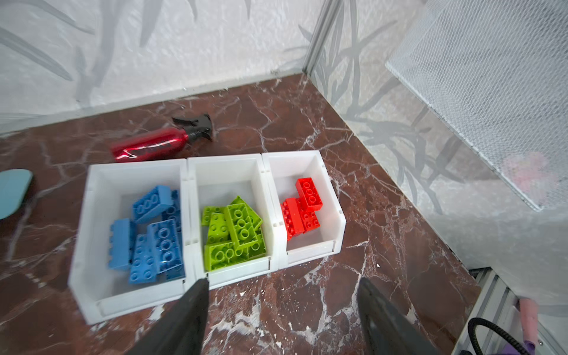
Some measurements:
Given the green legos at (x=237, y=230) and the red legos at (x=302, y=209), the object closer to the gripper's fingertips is the green legos.
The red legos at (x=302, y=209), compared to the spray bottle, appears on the right side in the image.
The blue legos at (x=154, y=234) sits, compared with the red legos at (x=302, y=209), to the left in the photo.
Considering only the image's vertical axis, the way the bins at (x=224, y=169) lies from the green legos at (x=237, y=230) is up.
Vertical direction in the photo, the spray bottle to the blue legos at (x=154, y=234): down.
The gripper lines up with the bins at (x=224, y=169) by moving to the left.
